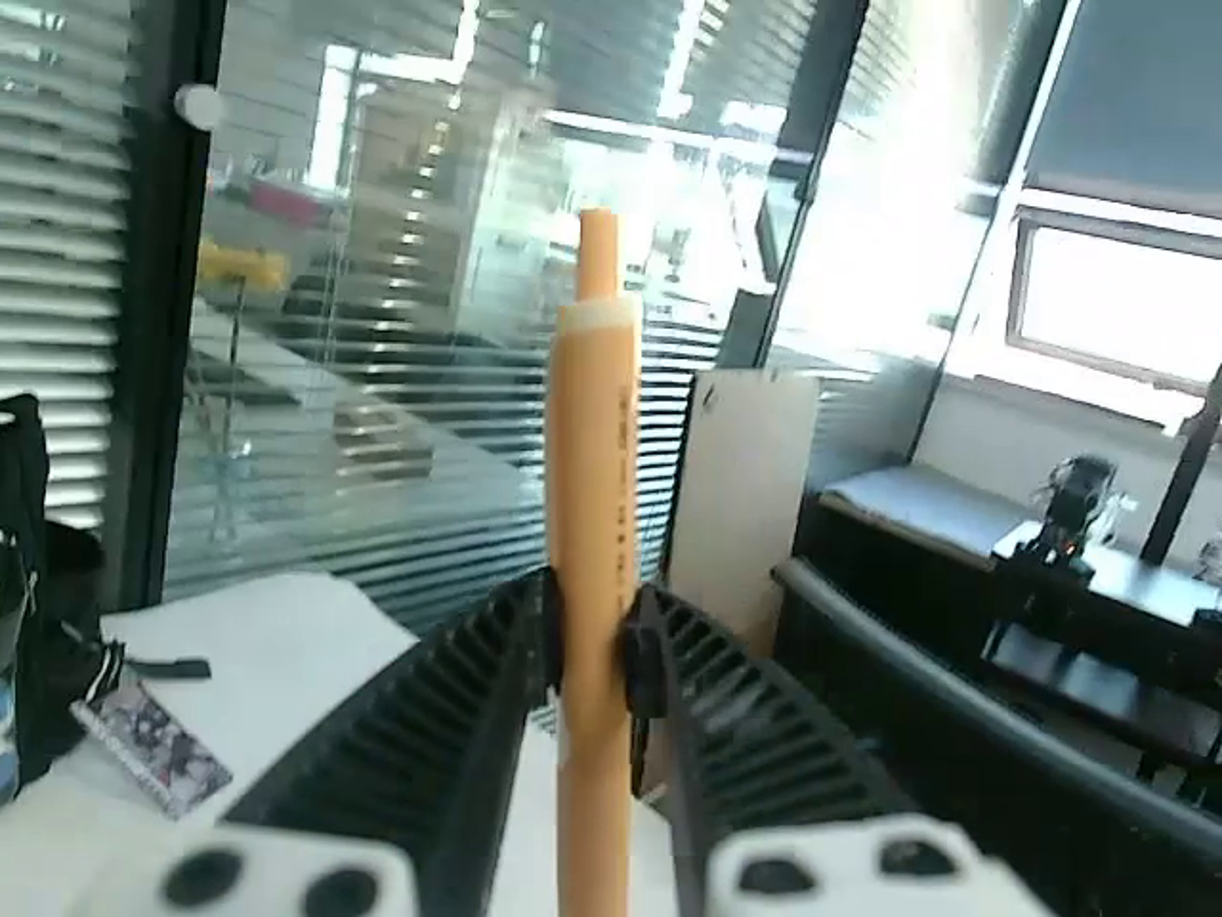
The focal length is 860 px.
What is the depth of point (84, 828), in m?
0.528
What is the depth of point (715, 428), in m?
1.363
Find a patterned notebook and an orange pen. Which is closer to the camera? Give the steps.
Patterned notebook: at (155, 742), depth ~ 58.9 cm
Orange pen: at (594, 497), depth ~ 12.0 cm
Compare the depths: 12.0 < 58.9
Answer: orange pen
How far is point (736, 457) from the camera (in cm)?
144.2
